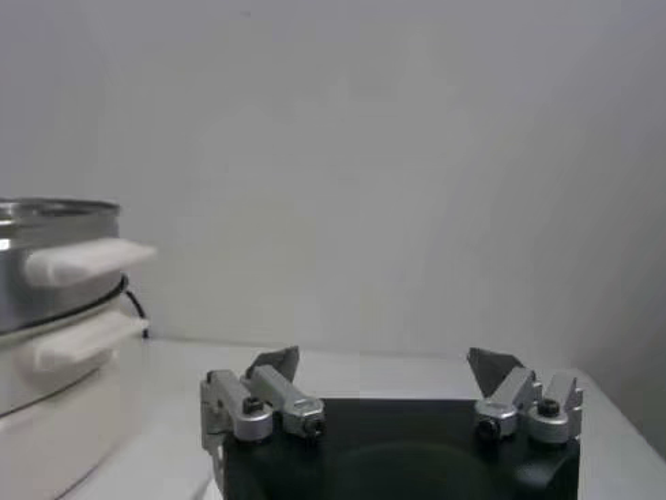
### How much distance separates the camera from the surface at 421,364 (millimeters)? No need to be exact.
About 615 mm

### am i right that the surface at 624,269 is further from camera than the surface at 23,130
No

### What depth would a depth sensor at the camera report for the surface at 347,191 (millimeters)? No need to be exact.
About 615 mm

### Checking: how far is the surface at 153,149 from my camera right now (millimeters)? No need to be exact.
About 655 mm

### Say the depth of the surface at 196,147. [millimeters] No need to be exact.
About 642 mm

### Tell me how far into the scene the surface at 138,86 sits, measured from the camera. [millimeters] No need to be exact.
About 639 mm

